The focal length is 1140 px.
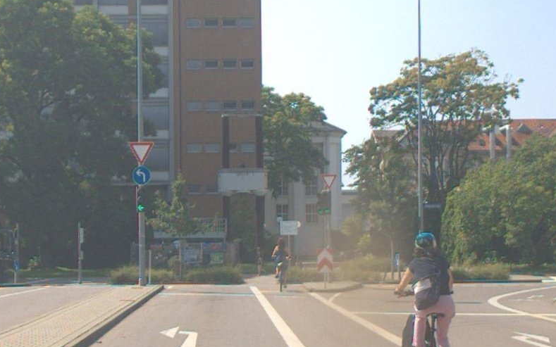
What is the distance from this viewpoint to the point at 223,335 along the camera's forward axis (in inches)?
741

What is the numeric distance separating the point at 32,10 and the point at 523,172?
112ft

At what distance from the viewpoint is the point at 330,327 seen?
2083 centimetres

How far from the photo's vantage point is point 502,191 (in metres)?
67.6

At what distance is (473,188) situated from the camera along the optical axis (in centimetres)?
7068

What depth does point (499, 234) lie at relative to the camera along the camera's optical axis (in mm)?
78908

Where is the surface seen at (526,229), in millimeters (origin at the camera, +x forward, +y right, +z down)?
(66456, 14349, 3130)

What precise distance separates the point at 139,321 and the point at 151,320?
41 centimetres

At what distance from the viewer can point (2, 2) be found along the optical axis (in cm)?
7592

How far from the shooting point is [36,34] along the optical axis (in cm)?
7570

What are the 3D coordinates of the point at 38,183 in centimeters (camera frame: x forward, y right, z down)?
(7579, -1608, 63)

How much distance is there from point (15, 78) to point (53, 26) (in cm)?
422

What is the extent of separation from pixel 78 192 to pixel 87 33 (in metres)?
11.0

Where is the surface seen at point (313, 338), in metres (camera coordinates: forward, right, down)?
(18.52, 0.59, 2.58)

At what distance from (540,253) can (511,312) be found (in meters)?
45.8

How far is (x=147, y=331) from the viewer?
19324 millimetres

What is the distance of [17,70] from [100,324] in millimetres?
57869

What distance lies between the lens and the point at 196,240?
75759mm
